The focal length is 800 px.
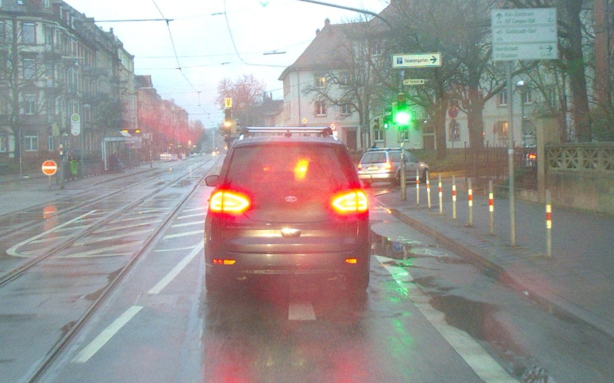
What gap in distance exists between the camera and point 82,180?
35.5 metres

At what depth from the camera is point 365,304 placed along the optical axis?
812 centimetres

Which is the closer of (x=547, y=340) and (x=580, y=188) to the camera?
(x=547, y=340)

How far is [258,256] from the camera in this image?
8.06m

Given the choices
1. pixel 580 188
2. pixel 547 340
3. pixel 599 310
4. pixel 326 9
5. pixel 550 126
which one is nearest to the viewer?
pixel 547 340

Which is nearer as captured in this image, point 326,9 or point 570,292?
point 570,292

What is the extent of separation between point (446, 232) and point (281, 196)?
24.1 ft

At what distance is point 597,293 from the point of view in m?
8.68

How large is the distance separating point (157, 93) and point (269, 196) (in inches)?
1133

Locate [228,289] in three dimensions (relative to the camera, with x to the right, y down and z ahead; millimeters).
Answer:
(-781, 929, 8045)

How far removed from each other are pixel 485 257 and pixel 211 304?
5.07m

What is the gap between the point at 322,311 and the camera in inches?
314

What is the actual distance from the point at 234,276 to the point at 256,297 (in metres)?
0.31

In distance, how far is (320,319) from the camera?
7951 mm

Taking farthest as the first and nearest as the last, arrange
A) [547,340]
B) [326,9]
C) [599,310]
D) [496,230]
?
[326,9] → [496,230] → [599,310] → [547,340]

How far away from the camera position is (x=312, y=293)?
8.51 metres

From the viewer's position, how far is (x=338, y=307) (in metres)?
8.05

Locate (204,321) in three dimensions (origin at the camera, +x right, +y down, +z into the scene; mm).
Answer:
(-1003, 1214, 7949)

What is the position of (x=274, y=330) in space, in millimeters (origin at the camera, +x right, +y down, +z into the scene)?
(-316, 1303, 7968)

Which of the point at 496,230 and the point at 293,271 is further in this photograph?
the point at 496,230

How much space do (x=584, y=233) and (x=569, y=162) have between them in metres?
5.36

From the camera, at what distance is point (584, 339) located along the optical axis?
6823 mm

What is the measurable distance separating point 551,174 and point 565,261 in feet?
29.4
